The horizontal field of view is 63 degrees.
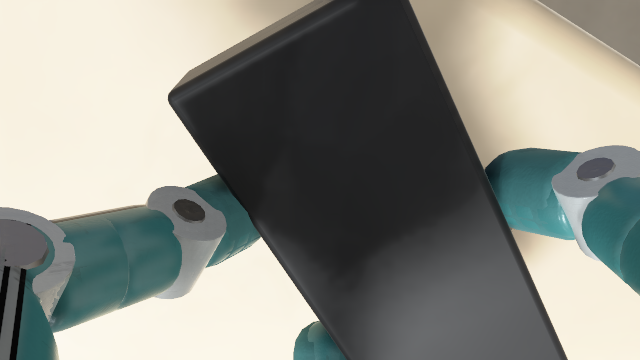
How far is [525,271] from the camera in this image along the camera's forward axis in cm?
12.0

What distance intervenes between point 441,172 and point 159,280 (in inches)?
2.32

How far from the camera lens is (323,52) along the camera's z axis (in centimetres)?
9.8

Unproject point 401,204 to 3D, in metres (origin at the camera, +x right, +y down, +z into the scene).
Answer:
(0.017, 0.005, 0.112)

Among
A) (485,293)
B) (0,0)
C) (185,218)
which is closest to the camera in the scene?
(185,218)

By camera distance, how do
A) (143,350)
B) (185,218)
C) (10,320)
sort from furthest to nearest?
1. (143,350)
2. (185,218)
3. (10,320)

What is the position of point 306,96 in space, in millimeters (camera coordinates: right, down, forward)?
(-3, -16, 102)

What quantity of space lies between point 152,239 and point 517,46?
0.467 ft

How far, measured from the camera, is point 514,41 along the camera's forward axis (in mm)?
179

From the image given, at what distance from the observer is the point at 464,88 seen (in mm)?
187

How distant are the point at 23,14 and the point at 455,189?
6.30 inches

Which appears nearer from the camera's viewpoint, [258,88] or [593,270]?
[258,88]

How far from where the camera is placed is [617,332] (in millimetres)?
234

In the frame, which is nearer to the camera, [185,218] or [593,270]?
[185,218]

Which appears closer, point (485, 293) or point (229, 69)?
point (229, 69)

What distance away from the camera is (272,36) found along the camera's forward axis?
9.8cm

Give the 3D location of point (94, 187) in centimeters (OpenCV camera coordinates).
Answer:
(-9.1, 0.3, 21.1)

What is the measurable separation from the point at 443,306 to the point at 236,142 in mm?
62

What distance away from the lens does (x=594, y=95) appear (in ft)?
0.611

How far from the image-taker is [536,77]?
0.184m

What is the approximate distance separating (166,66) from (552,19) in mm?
135

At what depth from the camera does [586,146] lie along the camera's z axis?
195 mm

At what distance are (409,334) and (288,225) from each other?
0.042m
